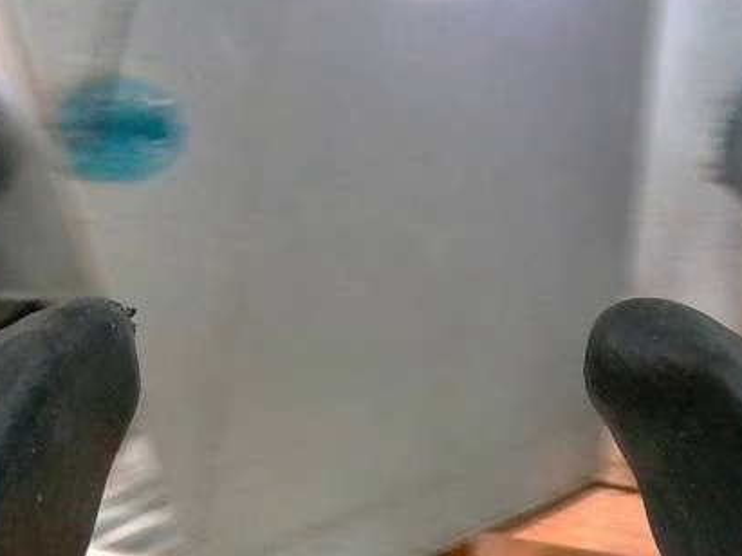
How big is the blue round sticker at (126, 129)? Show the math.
Physical span ≈ 7.0 cm
Edge pixels: (62, 129), (183, 129)
Apparent span = 183 - 62 = 121 px
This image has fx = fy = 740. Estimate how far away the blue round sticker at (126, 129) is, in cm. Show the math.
Distance from the camera = focal length · physical span / apparent span = 740 · 7.0 / 121 = 42.8 cm
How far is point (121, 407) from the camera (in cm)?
9.7
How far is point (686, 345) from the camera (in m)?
0.083
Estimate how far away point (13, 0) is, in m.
0.392
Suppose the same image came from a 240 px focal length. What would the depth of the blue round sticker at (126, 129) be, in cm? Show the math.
Distance from the camera = focal length · physical span / apparent span = 240 · 7.0 / 121 = 13.9 cm
